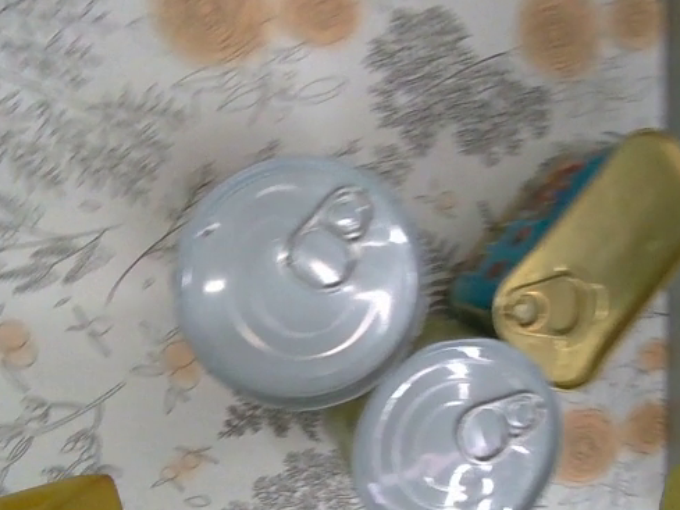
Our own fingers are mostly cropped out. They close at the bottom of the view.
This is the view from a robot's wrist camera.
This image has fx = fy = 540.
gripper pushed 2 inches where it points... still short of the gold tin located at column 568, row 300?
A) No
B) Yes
B
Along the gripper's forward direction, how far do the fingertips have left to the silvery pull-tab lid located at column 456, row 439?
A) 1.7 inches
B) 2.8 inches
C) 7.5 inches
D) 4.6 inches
B
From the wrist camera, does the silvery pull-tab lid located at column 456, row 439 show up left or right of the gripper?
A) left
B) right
B
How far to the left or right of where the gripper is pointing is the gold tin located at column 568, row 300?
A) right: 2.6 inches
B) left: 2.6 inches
A
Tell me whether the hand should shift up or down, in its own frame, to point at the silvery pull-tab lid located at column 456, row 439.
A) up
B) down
B
